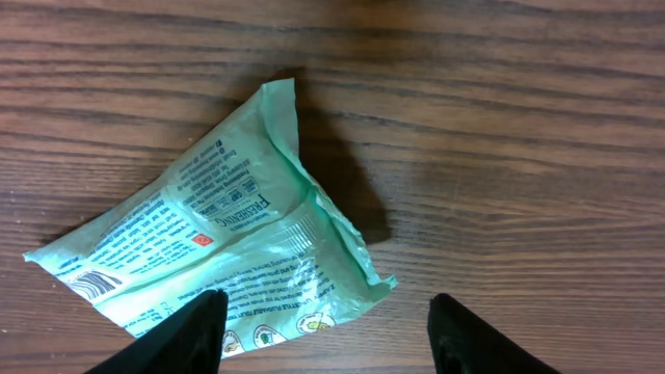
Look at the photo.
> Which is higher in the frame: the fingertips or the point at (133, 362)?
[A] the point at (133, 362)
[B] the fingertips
[B]
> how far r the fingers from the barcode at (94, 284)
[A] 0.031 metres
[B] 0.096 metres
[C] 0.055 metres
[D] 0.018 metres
[B]
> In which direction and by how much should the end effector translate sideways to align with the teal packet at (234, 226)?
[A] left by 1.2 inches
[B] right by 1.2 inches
[A]
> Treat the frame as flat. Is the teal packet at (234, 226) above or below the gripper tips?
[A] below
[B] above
[B]
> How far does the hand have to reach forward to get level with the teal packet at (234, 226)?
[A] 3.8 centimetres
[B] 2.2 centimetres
[B]
